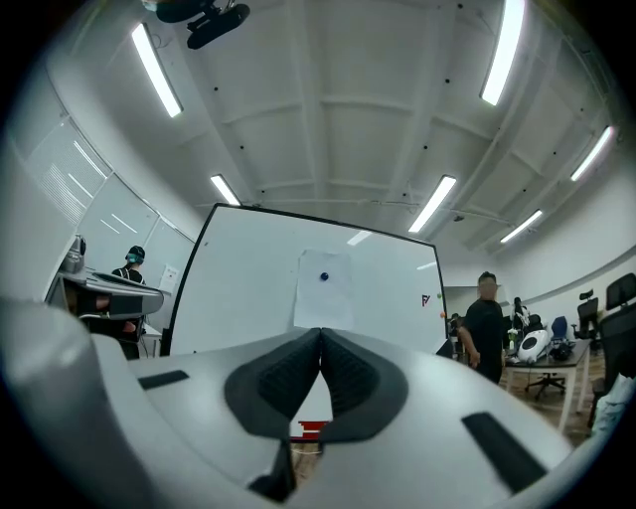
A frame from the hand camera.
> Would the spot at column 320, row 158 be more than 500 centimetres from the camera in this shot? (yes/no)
No
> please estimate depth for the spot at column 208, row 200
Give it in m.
About 3.437 metres
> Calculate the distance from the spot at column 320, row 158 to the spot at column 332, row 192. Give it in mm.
About 935 millimetres
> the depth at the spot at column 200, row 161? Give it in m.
About 2.325 metres
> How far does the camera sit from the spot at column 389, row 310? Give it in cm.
About 58.9 centimetres
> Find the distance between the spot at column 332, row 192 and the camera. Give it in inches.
About 131.3 inches
